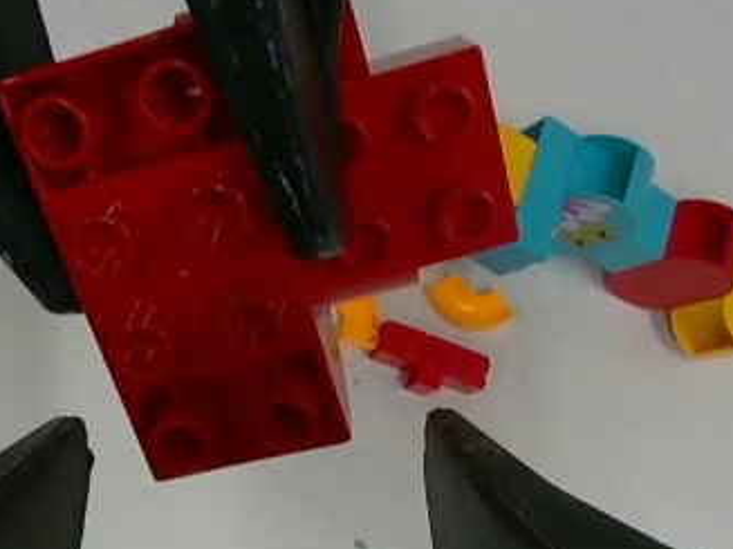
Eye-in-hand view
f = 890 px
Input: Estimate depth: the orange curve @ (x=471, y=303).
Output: Close to 16.2 inches.
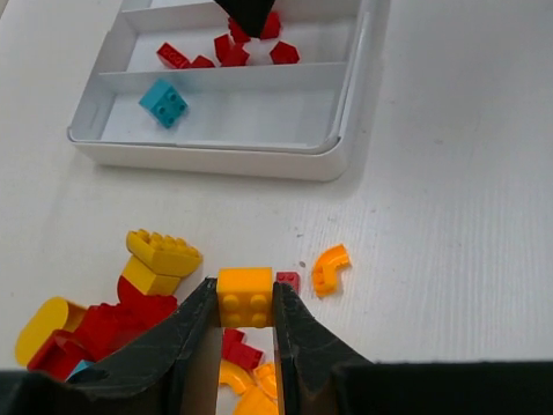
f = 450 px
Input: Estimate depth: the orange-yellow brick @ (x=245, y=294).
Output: Close to 5.0 inches.
